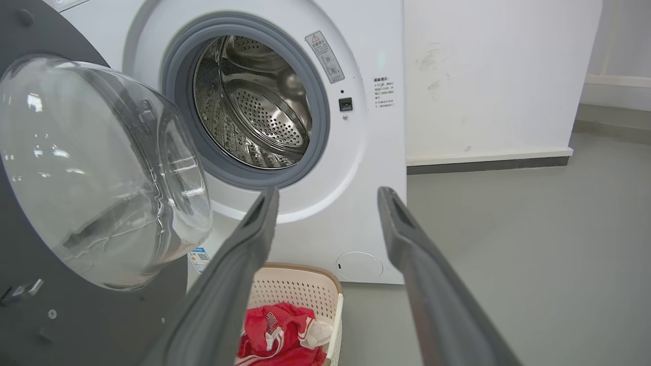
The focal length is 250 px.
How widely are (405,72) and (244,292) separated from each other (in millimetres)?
393

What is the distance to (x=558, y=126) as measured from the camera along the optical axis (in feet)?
2.99

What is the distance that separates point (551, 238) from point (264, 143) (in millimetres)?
937

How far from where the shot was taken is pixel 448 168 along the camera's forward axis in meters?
1.06

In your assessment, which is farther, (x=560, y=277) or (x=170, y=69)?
(x=560, y=277)

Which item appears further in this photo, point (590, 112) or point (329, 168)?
point (590, 112)

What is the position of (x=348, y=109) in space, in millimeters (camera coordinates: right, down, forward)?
(44, -124, 439)

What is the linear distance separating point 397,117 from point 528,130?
84.7 centimetres

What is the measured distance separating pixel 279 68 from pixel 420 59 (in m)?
0.50

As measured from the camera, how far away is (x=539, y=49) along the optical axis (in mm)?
803

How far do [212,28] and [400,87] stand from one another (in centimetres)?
32.3

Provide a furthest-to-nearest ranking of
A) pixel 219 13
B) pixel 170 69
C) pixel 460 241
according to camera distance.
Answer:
pixel 460 241
pixel 170 69
pixel 219 13

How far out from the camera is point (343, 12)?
354 millimetres

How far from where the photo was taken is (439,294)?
0.227ft

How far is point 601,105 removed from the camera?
1162 millimetres

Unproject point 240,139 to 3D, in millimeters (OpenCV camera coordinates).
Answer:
(-283, -140, 861)

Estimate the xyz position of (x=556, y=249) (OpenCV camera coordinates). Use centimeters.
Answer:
(63.7, 19.1, 66.0)

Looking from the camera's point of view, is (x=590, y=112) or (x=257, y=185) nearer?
(x=257, y=185)

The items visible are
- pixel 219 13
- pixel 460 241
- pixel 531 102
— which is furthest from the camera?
pixel 531 102

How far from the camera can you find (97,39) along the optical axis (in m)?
0.44

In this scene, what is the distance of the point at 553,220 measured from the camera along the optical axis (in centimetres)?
74.9

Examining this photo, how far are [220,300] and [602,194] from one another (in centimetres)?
120.9

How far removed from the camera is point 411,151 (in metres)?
1.06
